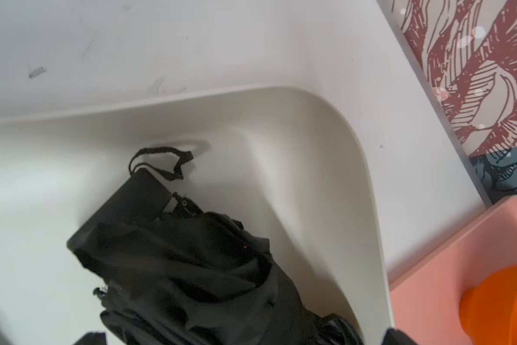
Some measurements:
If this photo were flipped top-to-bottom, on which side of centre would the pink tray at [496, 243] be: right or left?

Right.

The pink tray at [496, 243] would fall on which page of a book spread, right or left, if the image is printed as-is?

Right.

